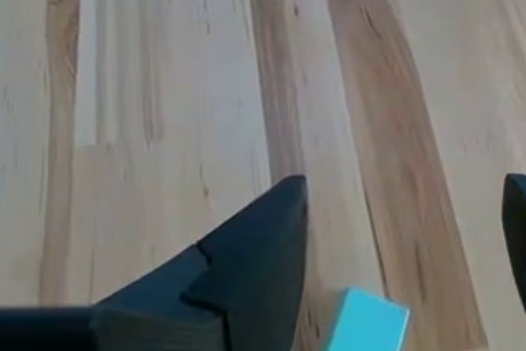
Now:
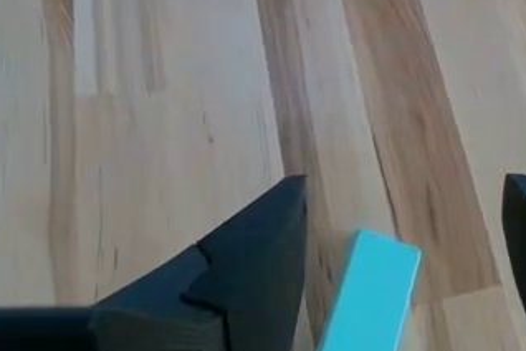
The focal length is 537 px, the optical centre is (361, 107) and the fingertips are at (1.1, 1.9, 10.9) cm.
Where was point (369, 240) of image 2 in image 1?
[358, 298]
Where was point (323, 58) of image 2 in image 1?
[319, 114]
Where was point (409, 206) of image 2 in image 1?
[398, 264]
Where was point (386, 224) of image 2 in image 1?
[375, 282]
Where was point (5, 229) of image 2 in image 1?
out of view
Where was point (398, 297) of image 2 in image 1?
out of view
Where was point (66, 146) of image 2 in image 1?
[63, 194]
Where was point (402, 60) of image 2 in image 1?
[396, 118]
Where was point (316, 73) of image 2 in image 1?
[312, 128]
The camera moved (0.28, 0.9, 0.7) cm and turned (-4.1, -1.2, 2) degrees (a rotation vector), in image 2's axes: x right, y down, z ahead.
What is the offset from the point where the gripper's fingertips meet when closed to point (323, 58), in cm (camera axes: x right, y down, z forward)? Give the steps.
Same point in image 1: (319, 114)
Lens distortion: small
Corrected for the turn = (319, 114) rotated by (4.1, 1.2, -2) degrees = (330, 77)
Shift in y = 77 − 58 = 19 px
Pixels from centre = 77 − 107 = -30 px
Depth = (focal length × move down − pixels from centre × move ahead) / shift = (537 × 0.9 − (-30) × 0.7) / 19 = (483.3 − (-21)) / 19 = 504.3 / 19 = 26.5 cm
Right of the camera = (x − centre x) × depth / focal length = (323 − 361) × 26.5 / 537 = -1.9 cm
Down from the camera = (y − centre y) × depth / focal length = (58 − 107) × 26.5 / 537 = -2.4 cm
Offset = (right, down, depth) − fingertips = (-1.9, -2.4, 26.5) − (1.1, 1.9, 10.9) = (-3.0, -4.3, 15.6) cm
Between the fingers? no
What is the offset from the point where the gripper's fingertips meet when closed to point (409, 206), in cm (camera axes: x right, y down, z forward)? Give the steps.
Same point in image 1: (398, 264)
Lens distortion: small
Corrected for the turn = (398, 264) rotated by (4.1, 1.2, -2) degrees = (413, 222)
Shift in y = 222 − 206 = 16 px
Pixels from centre = 222 − 107 = 115 px
Depth = (focal length × move down − pixels from centre × move ahead) / shift = (537 × 0.9 − 115 × 0.7) / 16 = (483.3 − 80.5) / 16 = 402.8 / 16 = 25.2 cm
Right of the camera = (x − centre x) × depth / focal length = (409 − 361) × 25.2 / 537 = 2.3 cm
Down from the camera = (y − centre y) × depth / focal length = (206 − 107) × 25.2 / 537 = 4.6 cm
Offset = (right, down, depth) − fingertips = (2.3, 4.6, 25.2) − (1.1, 1.9, 10.9) = (1.2, 2.7, 14.3) cm
Between the fingers? no
